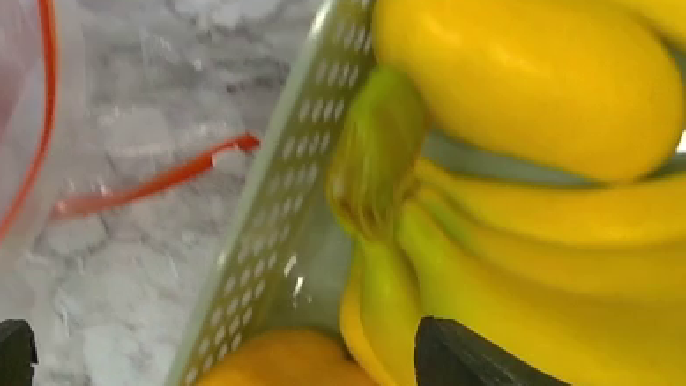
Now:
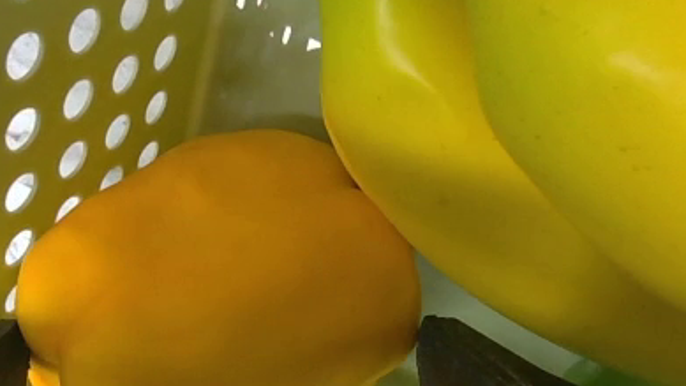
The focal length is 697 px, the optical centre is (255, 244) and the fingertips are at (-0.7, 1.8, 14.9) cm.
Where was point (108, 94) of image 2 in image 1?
[240, 306]
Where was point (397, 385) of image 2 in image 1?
out of view
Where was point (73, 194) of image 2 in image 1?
[210, 356]
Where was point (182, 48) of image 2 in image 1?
[264, 288]
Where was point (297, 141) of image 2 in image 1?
[324, 337]
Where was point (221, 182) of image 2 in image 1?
[294, 352]
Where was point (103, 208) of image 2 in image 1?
[243, 359]
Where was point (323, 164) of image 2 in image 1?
[335, 351]
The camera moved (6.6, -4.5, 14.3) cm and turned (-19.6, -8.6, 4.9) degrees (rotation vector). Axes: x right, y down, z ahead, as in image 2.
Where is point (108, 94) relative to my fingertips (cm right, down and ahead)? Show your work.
In image 1: (240, 306)
Lens distortion: small
With the camera's turn undone = (240, 306) rotated by (19.6, 8.6, -4.9) degrees = (342, 59)
Disparity in x = 342 - 108 = 234 px
Pixels from centre = 342 - 255 = 87 px
Depth = (focal length * move right - pixels from centre * move ahead) / disparity = (697 * 6.6 - 87 * 14.3) / 234 = (4600.2 - 1244.1) / 234 = 3356.1 / 234 = 14.3 cm
Right of the camera = (x - centre x) * depth / focal length = (108 - 255) * 14.3 / 697 = -3.0 cm
Down from the camera = (y - centre y) * depth / focal length = (94 - 244) * 14.3 / 697 = -3.1 cm
From the fingertips = (right, down, depth) - fingertips = (-3.0, -3.1, 14.3) - (-0.7, 1.8, 14.9) = (-2.3, -4.9, -0.6) cm
Is that point where the fingertips would close? no
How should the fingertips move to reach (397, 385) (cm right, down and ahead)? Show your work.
In image 1: out of view, so can't triangulate
Depth ~ 19.6 cm
Right of the camera = (x - centre x) * depth / focal length = (397 - 255) * 19.6 / 697 = 4.0 cm
Down from the camera = (y - centre y) * depth / focal length = (385 - 244) * 19.6 / 697 = 4.0 cm
From the fingertips = (right, down, depth) - fingertips = (4.0, 4.0, 19.6) - (-0.7, 1.8, 14.9) = (4.7, 2.2, 4.7) cm
Is that point where the fingertips would close? no
